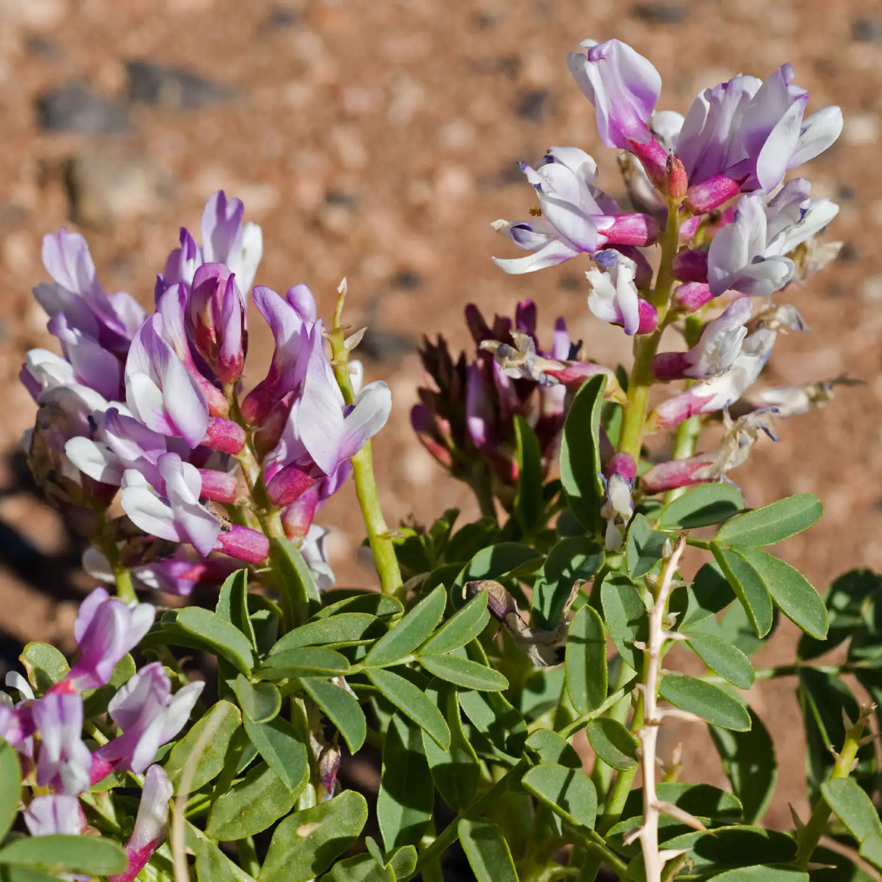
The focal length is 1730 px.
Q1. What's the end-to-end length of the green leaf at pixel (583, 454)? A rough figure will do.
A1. The longest measurement of the green leaf at pixel (583, 454) is around 0.02 m.

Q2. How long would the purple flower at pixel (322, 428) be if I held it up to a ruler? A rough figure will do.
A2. Judging from the image, the purple flower at pixel (322, 428) is about 0.02 m long.

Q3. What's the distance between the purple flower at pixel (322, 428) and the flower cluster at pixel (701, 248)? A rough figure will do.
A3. Between the purple flower at pixel (322, 428) and the flower cluster at pixel (701, 248), the distance is 0.06 m.

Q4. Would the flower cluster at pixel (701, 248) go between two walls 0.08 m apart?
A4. yes

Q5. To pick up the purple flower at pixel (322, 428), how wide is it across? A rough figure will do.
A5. The breadth of the purple flower at pixel (322, 428) is about 0.01 m.

